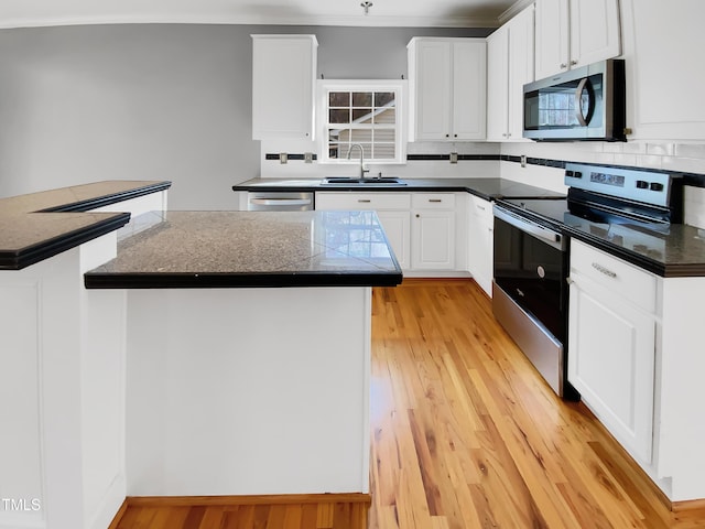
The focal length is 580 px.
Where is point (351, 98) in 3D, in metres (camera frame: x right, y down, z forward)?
(-0.01, -1.61, 5.60)

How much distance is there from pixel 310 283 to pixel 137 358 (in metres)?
0.67

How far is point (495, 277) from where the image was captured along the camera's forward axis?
3963 mm

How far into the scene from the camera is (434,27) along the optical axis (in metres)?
5.43

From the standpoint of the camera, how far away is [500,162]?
18.5 ft

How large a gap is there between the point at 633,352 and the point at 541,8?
99.2 inches

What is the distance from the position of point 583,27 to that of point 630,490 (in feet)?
7.42

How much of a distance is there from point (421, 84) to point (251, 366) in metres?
3.90

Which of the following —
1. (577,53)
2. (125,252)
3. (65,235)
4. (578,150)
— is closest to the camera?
(65,235)

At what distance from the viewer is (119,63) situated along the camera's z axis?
18.1ft

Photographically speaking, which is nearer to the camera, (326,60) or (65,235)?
(65,235)

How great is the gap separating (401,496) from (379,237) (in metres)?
0.92

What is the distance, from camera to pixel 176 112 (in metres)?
5.53

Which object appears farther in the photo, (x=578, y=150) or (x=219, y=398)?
(x=578, y=150)

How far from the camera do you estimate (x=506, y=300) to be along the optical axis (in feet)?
12.1

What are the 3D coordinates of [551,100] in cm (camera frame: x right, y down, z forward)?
(118, -97, 342)

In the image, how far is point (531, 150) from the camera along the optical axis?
4785 millimetres

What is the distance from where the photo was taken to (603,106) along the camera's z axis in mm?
2703

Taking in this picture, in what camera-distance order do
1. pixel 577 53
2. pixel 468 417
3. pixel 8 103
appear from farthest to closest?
1. pixel 8 103
2. pixel 577 53
3. pixel 468 417

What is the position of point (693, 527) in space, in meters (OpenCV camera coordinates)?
(1.08, 0.83, 1.82)

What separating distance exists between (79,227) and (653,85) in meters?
2.26

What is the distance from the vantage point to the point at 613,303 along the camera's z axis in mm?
2188

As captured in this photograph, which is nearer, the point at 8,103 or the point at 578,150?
the point at 578,150
